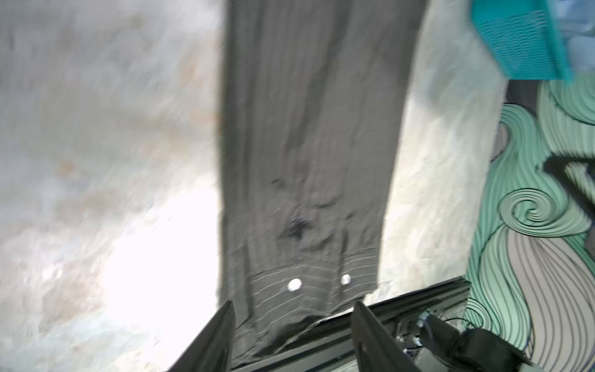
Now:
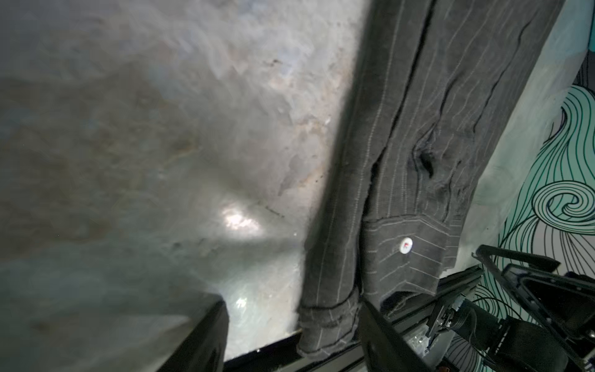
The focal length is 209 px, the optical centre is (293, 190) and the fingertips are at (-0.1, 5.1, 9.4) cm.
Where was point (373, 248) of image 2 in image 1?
[256, 292]
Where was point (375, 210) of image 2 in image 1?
[253, 269]
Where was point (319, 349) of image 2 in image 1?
[233, 359]
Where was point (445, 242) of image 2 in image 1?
[333, 276]
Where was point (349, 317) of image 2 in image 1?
[245, 336]
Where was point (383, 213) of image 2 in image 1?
[262, 268]
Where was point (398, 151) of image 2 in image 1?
[261, 233]
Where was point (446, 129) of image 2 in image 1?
[309, 206]
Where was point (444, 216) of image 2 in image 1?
[327, 259]
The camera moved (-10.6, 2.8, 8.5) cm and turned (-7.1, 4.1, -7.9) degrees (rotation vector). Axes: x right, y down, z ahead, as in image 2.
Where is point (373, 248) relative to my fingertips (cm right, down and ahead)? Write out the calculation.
Same point in image 1: (256, 292)
Lens distortion: small
Without the rotation = (256, 292) rotated by (7.1, -4.1, 7.9) degrees = (231, 256)
Parallax in x = 231 - 373 = -142 px
Pixels from centre = 231 - 293 = -62 px
Depth = (focal length * move right - pixels from centre * move ahead) / parallax = (209 * (-10.6) - (-62) * 8.5) / (-142) = (-2215.4 - (-527)) / (-142) = -1688.4 / (-142) = 11.9 cm
Right of the camera ≈ 4.6 cm
Down from the camera ≈ 3.1 cm
From the fingertips = (right, down, depth) - fingertips = (4.6, 3.1, 11.9) - (-0.1, 5.1, 9.4) = (4.7, -2.0, 2.5) cm
Between the fingers? no
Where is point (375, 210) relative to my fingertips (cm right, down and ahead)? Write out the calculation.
Same point in image 1: (253, 269)
Lens distortion: small
Without the rotation = (253, 269) rotated by (7.1, -4.1, 7.9) degrees = (230, 235)
Parallax in x = 230 - 375 = -145 px
Pixels from centre = 230 - 293 = -63 px
Depth = (focal length * move right - pixels from centre * move ahead) / parallax = (209 * (-10.6) - (-63) * 8.5) / (-145) = (-2215.4 - (-535.5)) / (-145) = -1679.9 / (-145) = 11.6 cm
Right of the camera = (x - centre x) * depth / focal length = (375 - 293) * 11.6 / 209 = 4.6 cm
Down from the camera = (y - centre y) * depth / focal length = (210 - 190) * 11.6 / 209 = 1.1 cm
From the fingertips = (right, down, depth) - fingertips = (4.6, 1.1, 11.6) - (-0.1, 5.1, 9.4) = (4.7, -4.0, 2.2) cm
Between the fingers? no
